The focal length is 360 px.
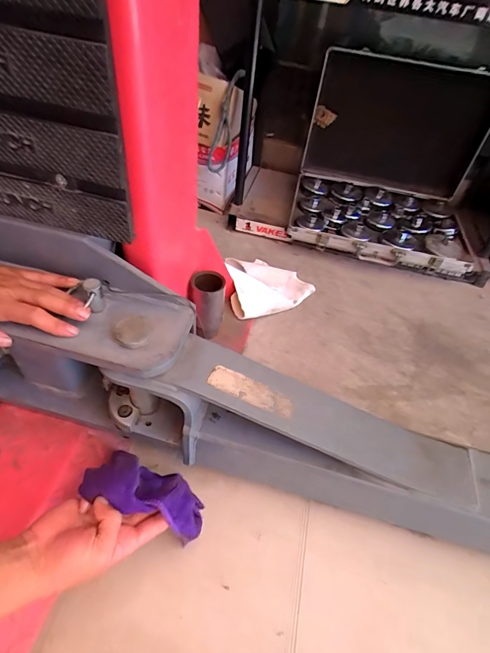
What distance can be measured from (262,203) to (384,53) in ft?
1.55

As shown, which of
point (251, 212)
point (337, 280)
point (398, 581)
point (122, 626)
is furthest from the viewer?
point (251, 212)

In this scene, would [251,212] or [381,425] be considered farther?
[251,212]

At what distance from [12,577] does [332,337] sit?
63.4 centimetres

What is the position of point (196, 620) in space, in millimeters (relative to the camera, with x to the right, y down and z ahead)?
(-58, 353, 433)

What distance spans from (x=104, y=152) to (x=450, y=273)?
84.8cm

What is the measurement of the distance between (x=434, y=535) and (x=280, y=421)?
0.28 metres

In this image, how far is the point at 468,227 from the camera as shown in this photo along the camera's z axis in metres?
0.97

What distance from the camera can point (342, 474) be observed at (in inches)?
17.91

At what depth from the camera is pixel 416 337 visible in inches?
30.89

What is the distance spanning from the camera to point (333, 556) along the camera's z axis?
48.3 cm

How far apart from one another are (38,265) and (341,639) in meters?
0.60

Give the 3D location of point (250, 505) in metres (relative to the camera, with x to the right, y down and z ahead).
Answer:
(0.007, 0.258, 0.521)

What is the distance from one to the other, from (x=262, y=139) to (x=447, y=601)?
1.24 m

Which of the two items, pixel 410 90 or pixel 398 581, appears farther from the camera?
pixel 410 90

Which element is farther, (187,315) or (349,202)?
(349,202)

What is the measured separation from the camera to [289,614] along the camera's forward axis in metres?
0.44

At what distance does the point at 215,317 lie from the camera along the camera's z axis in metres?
0.67

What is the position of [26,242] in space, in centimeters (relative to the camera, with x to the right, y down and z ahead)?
(-27.5, -10.5, 45.2)

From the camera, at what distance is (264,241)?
1.00 meters

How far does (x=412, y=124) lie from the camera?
116.5 cm

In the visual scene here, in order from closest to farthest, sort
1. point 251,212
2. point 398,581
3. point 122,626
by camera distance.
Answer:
point 122,626
point 398,581
point 251,212

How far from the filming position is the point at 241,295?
758 millimetres
